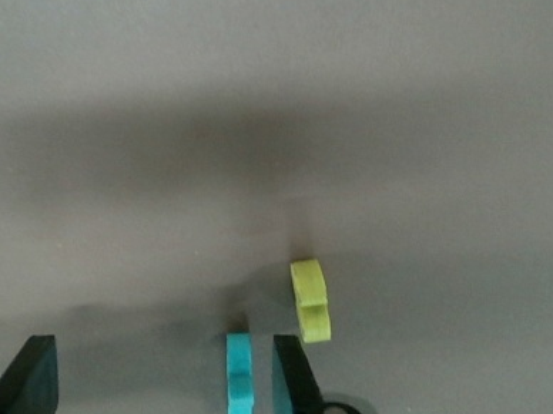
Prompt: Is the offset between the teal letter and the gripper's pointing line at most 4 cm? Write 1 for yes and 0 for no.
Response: 1

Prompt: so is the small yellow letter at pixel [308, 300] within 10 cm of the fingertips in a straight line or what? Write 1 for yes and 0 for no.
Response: 1

